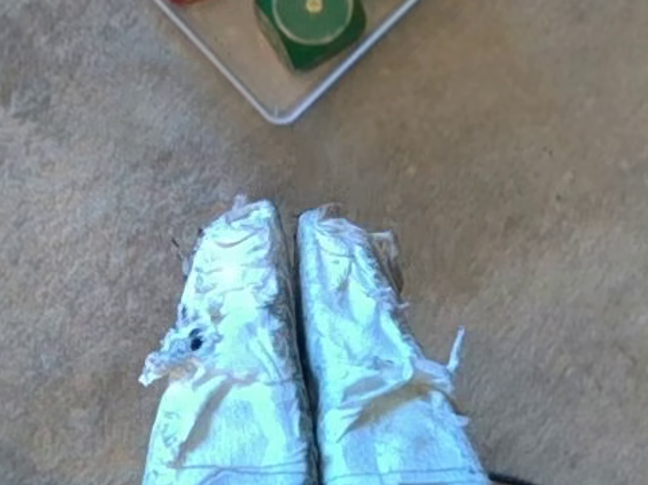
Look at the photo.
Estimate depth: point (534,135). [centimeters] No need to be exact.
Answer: 56 cm
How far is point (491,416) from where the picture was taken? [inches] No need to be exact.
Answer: 22 in
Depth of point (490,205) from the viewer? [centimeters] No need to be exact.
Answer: 56 cm
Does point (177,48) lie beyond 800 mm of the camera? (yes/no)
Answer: no
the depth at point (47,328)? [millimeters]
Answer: 534 mm
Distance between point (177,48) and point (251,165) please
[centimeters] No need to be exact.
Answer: 9 cm
